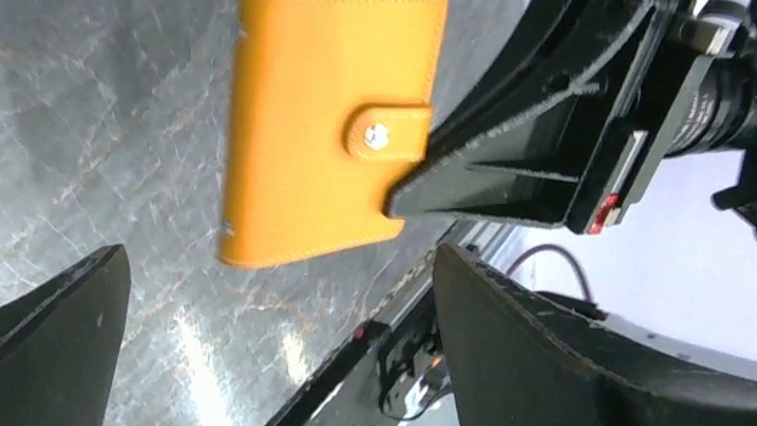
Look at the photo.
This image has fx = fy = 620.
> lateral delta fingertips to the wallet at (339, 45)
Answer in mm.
19 millimeters to the right
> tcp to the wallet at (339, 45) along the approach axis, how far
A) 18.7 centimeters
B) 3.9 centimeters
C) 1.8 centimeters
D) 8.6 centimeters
D
